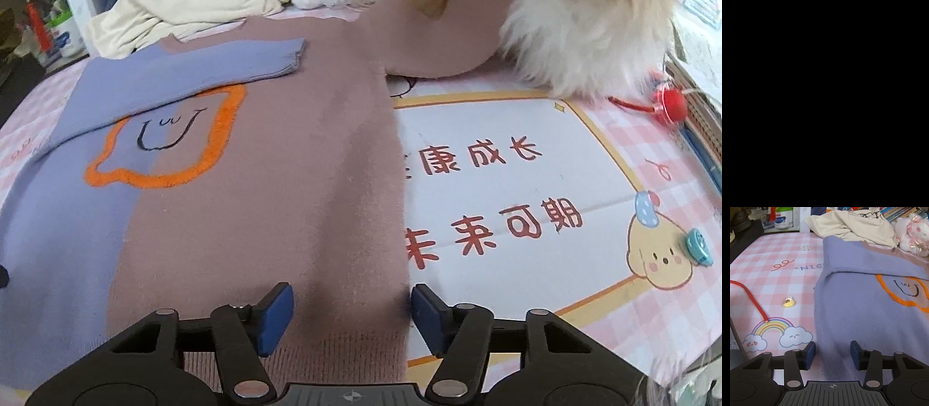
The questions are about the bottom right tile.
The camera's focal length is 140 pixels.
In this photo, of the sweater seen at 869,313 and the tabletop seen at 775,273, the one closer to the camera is the sweater.
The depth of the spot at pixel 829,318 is 19.3 centimeters.
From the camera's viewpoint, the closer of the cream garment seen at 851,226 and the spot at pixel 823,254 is the spot at pixel 823,254.
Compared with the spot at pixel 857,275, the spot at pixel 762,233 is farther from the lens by 19.8 centimeters.
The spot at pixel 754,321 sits 18.6 centimeters from the camera.
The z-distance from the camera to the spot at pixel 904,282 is 27.9 centimeters.
